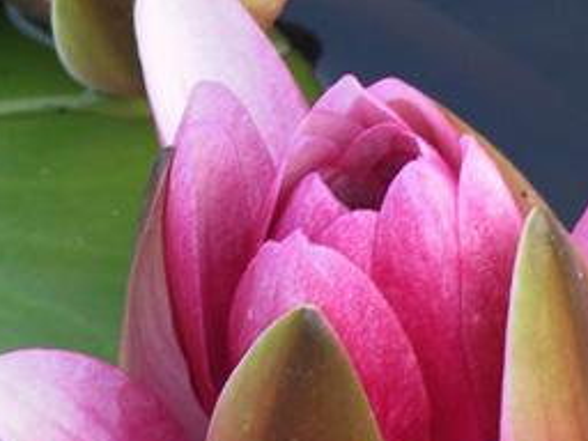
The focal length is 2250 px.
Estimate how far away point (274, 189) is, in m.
0.299
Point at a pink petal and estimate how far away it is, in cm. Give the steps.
Pixel: (212, 223)
Edges: (203, 405), (219, 86)
Apparent size = sqrt((219 - 203)^2 + (405 - 86)^2) = 319 px
Actual size ≈ 4.3 cm
Distance from the camera = focal length * actual size / apparent size = 2250 * 4.3 / 319 = 30.3 cm
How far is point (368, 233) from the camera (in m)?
0.290
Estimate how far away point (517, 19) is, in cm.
39.6
